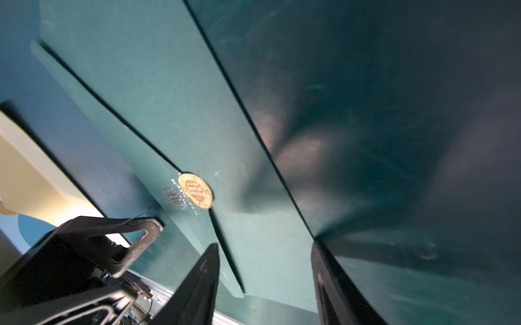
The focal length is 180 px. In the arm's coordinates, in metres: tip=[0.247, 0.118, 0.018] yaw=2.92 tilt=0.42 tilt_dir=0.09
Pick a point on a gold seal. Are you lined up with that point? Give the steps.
Gold seal: pixel (196, 188)
Where the gripper would land: (270, 234)
Error right in the picture: about -0.049 m
Error up in the picture: about 0.014 m
Picture right, in the arm's axes = (cos(yaw), sin(yaw)) = (cos(2.92), sin(2.92)) = (-0.976, 0.220)
Picture up, in the arm's axes = (-sin(yaw), cos(yaw)) = (-0.220, -0.976)
Move = error right * picture right + error up * picture up = -0.049 * (-0.976, 0.220) + 0.014 * (-0.220, -0.976) = (0.045, -0.024) m
New position = tip + move = (0.247, 0.118) + (0.045, -0.024) = (0.292, 0.094) m
Length of the move = sqrt(0.045^2 + (-0.024)^2) = 0.051 m
Lined up (within 0.02 m)? 0.051 >= 0.02, so no
